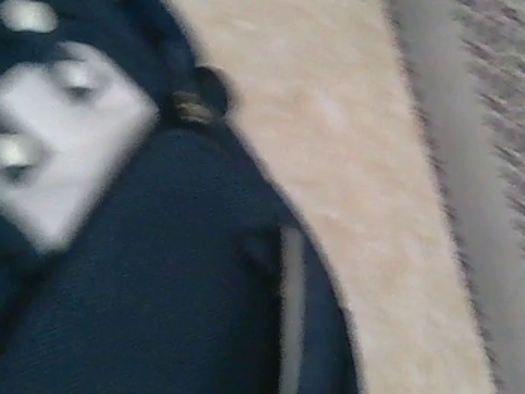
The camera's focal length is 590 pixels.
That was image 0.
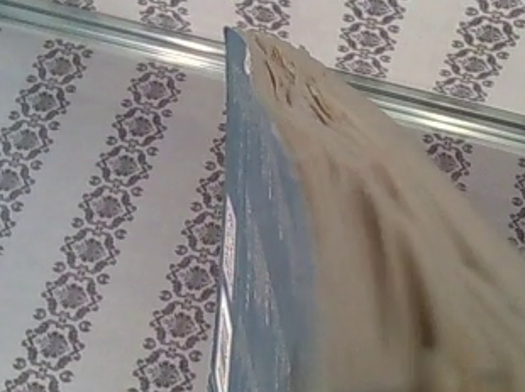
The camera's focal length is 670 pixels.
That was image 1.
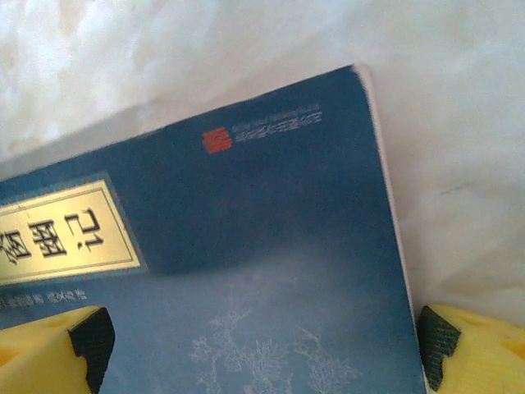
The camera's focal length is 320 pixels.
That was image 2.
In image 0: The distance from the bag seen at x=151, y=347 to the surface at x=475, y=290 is 52.3 centimeters.
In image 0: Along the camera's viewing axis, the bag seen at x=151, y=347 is 26.0 centimeters out.
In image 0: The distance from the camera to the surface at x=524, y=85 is 61.9 centimeters.
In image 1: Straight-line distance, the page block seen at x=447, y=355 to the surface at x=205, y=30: 89.1 centimeters.
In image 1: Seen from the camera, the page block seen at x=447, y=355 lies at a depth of 5.8 centimeters.
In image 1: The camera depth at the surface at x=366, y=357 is 5.9 centimeters.
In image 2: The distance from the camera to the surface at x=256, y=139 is 8.1 centimeters.
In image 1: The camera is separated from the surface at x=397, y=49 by 82.8 centimeters.
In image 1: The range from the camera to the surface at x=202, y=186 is 86.4 centimeters.
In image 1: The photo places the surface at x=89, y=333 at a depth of 79.2 centimeters.
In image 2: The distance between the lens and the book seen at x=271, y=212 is 8.7 centimeters.
